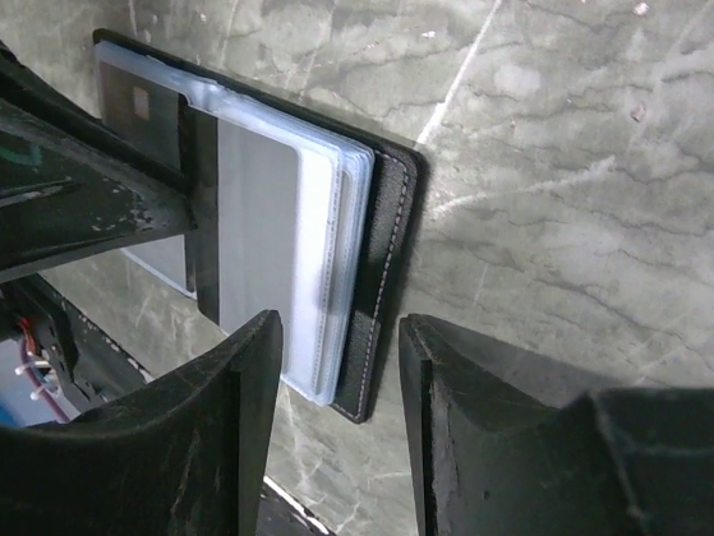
Question: Q: distance between pixel (x=221, y=215) and pixel (x=690, y=523) in cm?
Answer: About 16.3 centimetres

Question: Which is closer to the camera if you compare pixel (x=692, y=209) and pixel (x=190, y=118)?
Answer: Pixel (x=692, y=209)

Question: what depth is pixel (x=690, y=523) at
(in cm)
Answer: About 3.0 centimetres

Question: For this image, determine the depth of pixel (x=267, y=486). (in cm)
Answer: About 25.7 centimetres

Question: When you look at this photo, can you tell me which of the two, pixel (x=311, y=493) or pixel (x=221, y=215), is positioned farther away from the camera that took it?
Answer: Pixel (x=311, y=493)

Question: I'd like to know the distance between pixel (x=311, y=493) and pixel (x=267, y=486). (in cm)
Answer: About 3.7 centimetres

